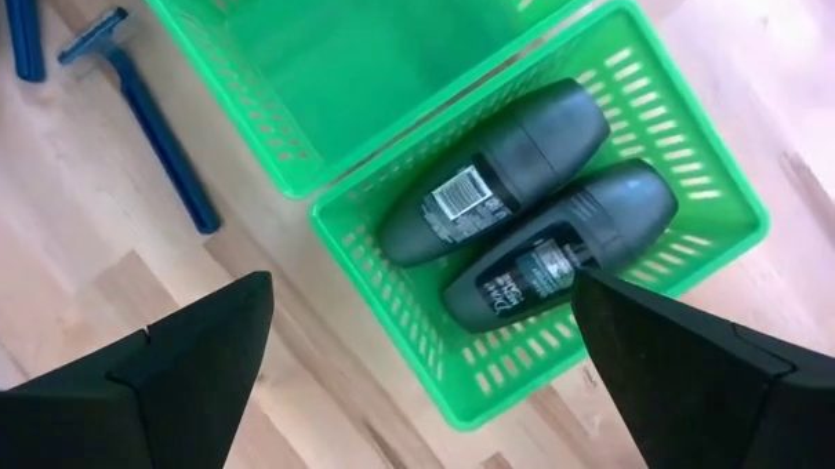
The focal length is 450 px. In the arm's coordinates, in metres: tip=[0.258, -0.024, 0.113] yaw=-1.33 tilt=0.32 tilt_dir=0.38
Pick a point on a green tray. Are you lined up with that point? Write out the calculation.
Green tray: pixel (699, 137)
Spot straight below the gripper: (426, 252)
Gap right in the picture ≈ 0.107 m
Gap up in the picture ≈ 0.049 m
Picture right, in the arm's axes = (cos(yaw), sin(yaw)) = (cos(-1.33), sin(-1.33)) = (0.238, -0.971)
Picture up, in the arm's axes = (-sin(yaw), cos(yaw)) = (0.971, 0.238)
Move = gap right × picture right + gap up × picture up = 0.107 × (0.238, -0.971) + 0.049 × (0.971, 0.238) = (0.073, -0.092) m
Goal = tip + move = (0.258, -0.024) + (0.073, -0.092) = (0.331, -0.116) m
Length of the move = √(0.073² + (-0.092)²) = 0.117 m
Lined up (within 0.02 m)? 0.117 ≥ 0.02, so no
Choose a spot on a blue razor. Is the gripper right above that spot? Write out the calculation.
Blue razor: pixel (152, 117)
Spot straight below the gripper: (426, 252)
Gap right in the picture ≈ -0.136 m
Gap up in the picture ≈ 0.064 m
Picture right, in the arm's axes = (cos(yaw), sin(yaw)) = (cos(-1.33), sin(-1.33)) = (0.238, -0.971)
Picture up, in the arm's axes = (-sin(yaw), cos(yaw)) = (0.971, 0.238)
Move = gap right × picture right + gap up × picture up = -0.136 × (0.238, -0.971) + 0.064 × (0.971, 0.238) = (0.030, 0.147) m
Goal = tip + move = (0.258, -0.024) + (0.030, 0.147) = (0.288, 0.123) m
Length of the move = √(0.030² + 0.147²) = 0.150 m
Lined up (within 0.02 m)? 0.150 ≥ 0.02, so no
